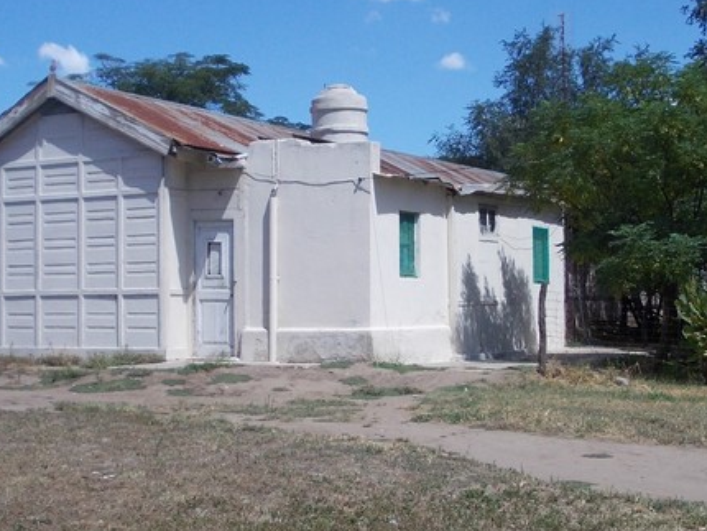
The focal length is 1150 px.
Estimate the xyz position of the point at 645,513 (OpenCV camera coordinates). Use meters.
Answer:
(1.97, 1.67, 7.72)

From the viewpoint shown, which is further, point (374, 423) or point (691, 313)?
point (691, 313)

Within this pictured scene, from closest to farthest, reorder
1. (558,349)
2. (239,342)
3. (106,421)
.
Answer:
(106,421) → (239,342) → (558,349)

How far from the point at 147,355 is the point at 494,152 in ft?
77.9

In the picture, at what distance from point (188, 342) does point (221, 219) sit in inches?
87.3

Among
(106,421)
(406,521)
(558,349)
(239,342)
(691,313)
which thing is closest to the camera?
(406,521)

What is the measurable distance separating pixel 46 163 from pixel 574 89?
26.3 meters

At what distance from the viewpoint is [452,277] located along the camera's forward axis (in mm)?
21909

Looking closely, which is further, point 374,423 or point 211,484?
point 374,423

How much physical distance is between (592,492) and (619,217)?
10.7 meters

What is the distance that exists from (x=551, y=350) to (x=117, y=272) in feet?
31.2

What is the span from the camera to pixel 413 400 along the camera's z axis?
14698 millimetres

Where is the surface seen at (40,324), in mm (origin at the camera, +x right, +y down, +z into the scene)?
(-5593, 1057, 20663)

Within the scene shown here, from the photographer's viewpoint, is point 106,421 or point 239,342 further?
point 239,342

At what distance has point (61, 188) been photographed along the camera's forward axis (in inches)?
807

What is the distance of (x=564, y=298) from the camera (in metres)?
26.8

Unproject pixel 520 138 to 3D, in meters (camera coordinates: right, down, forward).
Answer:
(5.74, -4.35, 39.51)

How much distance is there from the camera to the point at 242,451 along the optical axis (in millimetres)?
10366

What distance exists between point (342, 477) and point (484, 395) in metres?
5.91

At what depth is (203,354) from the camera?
19972 millimetres

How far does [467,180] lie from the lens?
22853 millimetres

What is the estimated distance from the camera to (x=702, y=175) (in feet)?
56.9

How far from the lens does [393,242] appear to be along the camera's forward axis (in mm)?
19916
